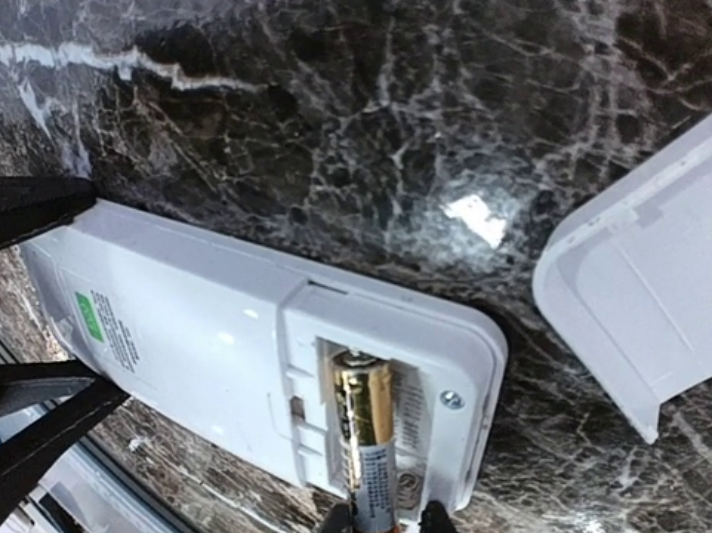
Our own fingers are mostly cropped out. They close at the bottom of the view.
Before approaching the green label @ (x=88, y=310), the arm must first move 77 mm left and 27 mm up.
Looking down the gripper's axis, the fingertips are behind the green label @ (x=88, y=310) by 37 mm.
To line the gripper up with the battery @ (x=363, y=376), it needs to move 4 mm left.
